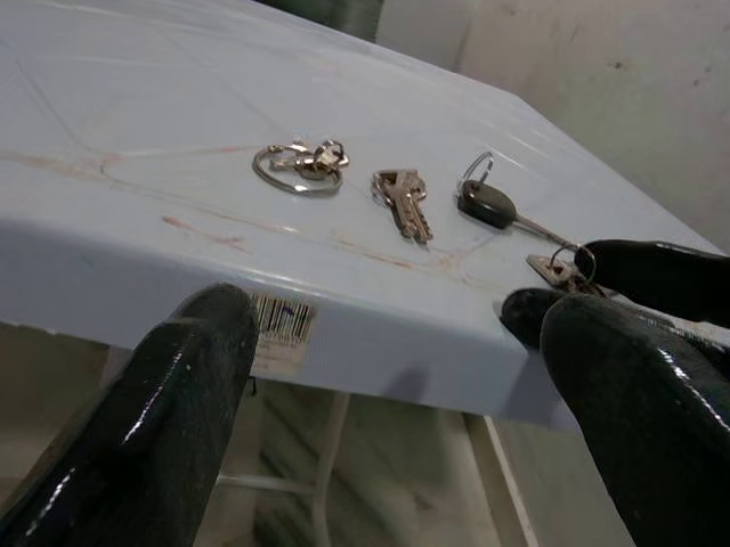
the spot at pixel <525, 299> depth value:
178 mm.
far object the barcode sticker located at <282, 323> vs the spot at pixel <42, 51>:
The spot at pixel <42, 51>.
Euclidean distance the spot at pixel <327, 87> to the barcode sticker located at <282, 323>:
304 mm.
